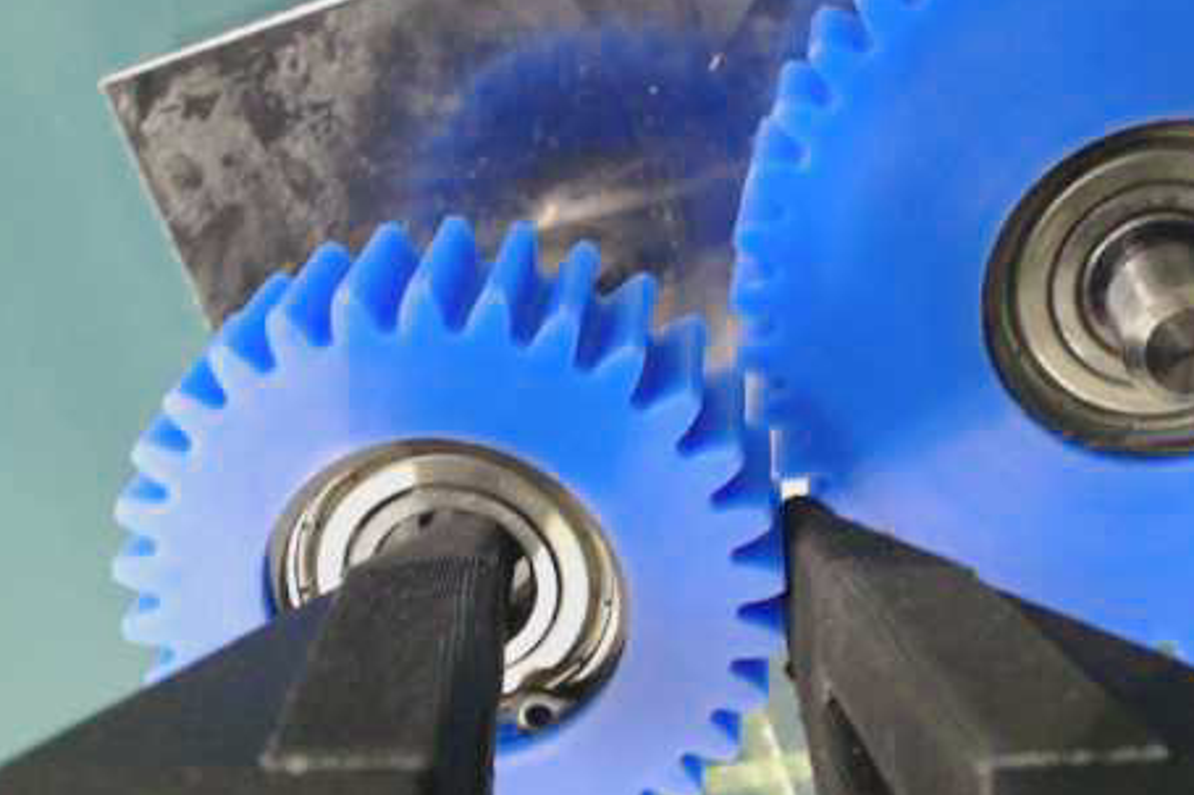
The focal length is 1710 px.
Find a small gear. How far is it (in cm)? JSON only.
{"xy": [392, 387], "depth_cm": 16.4}
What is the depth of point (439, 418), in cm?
16.4
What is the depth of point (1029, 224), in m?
0.160
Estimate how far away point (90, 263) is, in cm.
24.2
